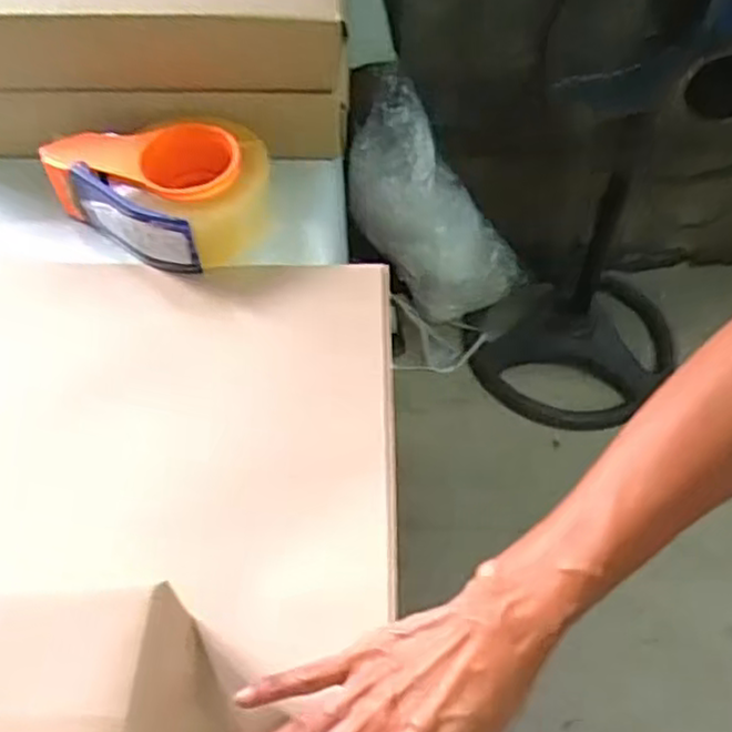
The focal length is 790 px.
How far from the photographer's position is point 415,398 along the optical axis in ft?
5.130

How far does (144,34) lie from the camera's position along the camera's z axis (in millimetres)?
611

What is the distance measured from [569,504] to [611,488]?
0.86 inches

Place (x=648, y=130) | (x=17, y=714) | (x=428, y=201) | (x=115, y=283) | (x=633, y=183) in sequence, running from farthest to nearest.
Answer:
(x=428, y=201)
(x=633, y=183)
(x=648, y=130)
(x=115, y=283)
(x=17, y=714)

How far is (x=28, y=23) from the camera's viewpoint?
1.978ft

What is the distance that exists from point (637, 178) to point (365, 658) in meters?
1.093

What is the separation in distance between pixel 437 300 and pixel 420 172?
0.298 meters

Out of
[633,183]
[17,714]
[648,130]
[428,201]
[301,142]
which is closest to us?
[17,714]

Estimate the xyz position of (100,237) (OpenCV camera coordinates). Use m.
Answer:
(-0.216, -0.103, 0.640)

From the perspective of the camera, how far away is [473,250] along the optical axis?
1.601m

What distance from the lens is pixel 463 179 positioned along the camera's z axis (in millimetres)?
1600

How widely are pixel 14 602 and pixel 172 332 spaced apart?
0.261 m

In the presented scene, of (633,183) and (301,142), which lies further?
(633,183)

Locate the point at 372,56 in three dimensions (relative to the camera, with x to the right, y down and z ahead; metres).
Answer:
(0.010, -0.571, 1.496)

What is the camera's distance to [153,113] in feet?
2.193

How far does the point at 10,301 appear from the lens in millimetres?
618

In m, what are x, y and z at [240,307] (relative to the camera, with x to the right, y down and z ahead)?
(-0.096, -0.043, 0.598)

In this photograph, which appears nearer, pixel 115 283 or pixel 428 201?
pixel 115 283

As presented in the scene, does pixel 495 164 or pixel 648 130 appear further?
pixel 495 164

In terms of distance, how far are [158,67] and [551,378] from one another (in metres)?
1.162

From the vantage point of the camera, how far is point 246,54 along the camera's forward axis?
0.626 metres

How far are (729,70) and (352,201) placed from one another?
0.698 metres

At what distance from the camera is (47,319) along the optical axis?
1.985 feet
